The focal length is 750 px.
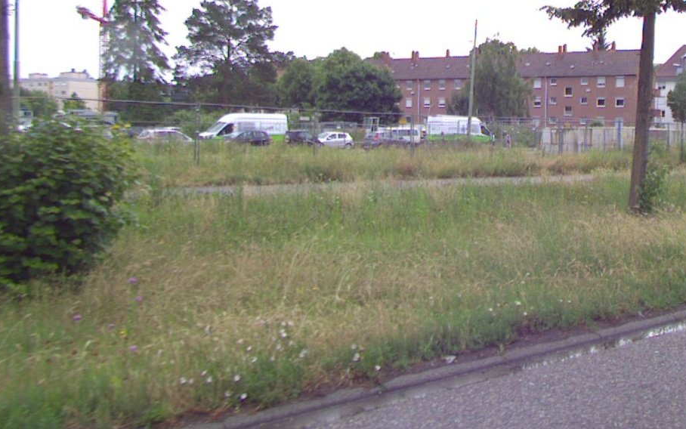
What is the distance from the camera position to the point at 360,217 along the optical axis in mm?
12315

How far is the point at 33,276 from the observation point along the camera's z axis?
722 cm

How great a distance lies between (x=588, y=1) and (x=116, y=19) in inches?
2709

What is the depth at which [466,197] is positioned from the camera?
1461 centimetres

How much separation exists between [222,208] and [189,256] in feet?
13.0

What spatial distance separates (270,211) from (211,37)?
72.4 m

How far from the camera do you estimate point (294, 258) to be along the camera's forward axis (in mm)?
8633

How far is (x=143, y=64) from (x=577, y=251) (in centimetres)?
7423

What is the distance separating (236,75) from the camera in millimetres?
79771

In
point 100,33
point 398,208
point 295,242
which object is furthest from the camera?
point 100,33

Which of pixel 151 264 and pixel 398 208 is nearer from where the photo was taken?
pixel 151 264

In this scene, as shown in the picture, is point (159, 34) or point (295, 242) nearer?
point (295, 242)

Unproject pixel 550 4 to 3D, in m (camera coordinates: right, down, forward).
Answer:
(4.26, -4.15, 14.70)

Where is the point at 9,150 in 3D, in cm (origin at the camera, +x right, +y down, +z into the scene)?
(-312, -61, 767)

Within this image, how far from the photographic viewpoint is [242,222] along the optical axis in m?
11.2

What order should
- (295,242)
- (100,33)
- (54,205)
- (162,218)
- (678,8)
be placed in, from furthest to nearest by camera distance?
(100,33)
(678,8)
(162,218)
(295,242)
(54,205)

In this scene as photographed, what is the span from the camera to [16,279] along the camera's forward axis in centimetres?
741

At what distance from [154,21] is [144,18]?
8.54 feet

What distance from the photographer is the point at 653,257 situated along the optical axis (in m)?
7.79

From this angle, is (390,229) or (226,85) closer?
(390,229)

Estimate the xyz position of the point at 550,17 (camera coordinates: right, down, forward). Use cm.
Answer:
(421, -384, 1458)

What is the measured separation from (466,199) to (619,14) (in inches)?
186

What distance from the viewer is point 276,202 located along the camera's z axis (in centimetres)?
1264
